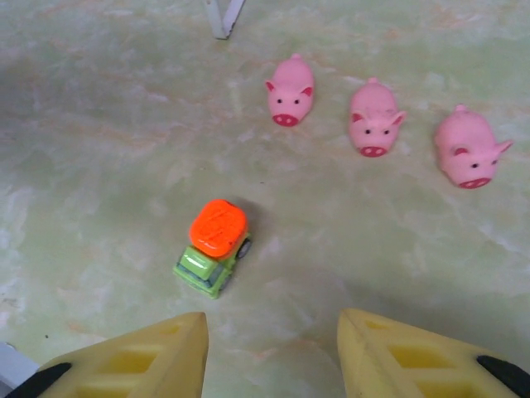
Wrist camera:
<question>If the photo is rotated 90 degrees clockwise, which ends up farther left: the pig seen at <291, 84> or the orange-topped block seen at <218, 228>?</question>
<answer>the orange-topped block</answer>
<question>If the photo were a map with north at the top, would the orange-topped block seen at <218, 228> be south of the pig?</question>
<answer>yes</answer>
